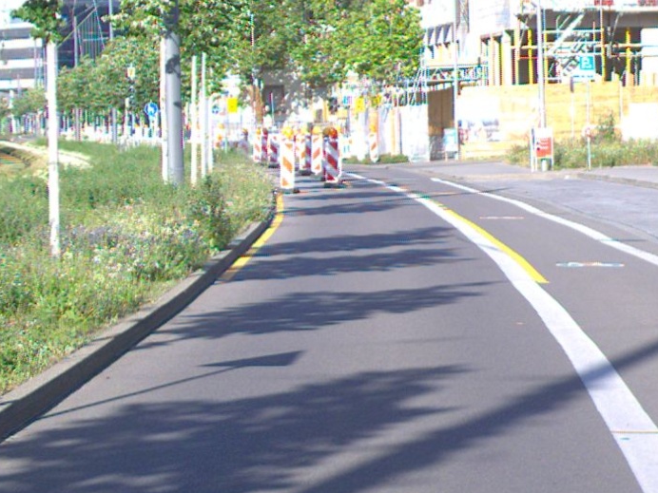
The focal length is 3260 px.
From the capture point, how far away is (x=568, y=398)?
1836cm

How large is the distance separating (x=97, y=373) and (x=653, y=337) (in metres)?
5.84

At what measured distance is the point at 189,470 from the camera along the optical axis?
47.7 feet

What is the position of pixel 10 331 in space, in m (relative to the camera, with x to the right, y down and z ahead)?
(-2.06, 0.55, 21.26)

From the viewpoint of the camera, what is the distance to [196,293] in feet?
89.7

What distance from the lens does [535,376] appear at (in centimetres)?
1993

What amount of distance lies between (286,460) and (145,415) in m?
2.26

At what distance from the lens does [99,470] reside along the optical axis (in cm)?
1446

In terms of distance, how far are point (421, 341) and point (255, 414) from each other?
584 centimetres

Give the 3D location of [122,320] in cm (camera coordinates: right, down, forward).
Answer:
(-146, 52, 2312)

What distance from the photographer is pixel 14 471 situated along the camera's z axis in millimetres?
14269

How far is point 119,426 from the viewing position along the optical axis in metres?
16.5

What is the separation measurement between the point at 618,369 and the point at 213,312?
21.6 feet

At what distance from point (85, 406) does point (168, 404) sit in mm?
449

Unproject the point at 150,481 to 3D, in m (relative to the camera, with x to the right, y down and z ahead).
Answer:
(-0.76, 0.99, 13.93)

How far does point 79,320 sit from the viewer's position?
22.8 meters

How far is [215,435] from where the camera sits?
15.9 metres
